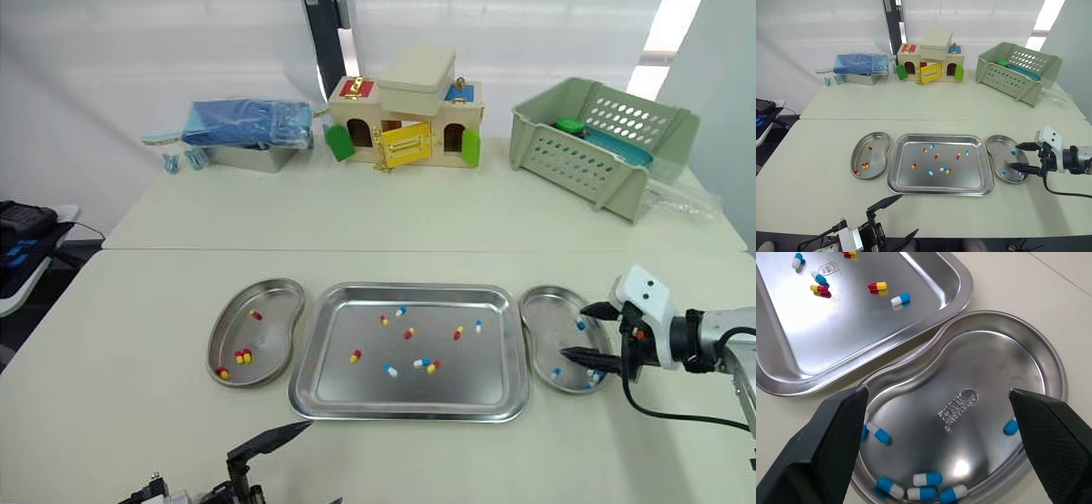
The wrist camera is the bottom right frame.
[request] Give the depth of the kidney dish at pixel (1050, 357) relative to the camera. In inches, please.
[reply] 6.4 inches
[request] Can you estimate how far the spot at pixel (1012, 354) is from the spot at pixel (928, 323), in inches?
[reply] 3.1 inches
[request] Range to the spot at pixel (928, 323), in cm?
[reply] 17.4 centimetres
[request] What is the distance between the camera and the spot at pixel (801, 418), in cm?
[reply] 16.4 centimetres
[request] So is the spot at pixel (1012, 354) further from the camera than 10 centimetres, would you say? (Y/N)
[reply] Y
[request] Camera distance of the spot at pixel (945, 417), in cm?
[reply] 16.0 centimetres
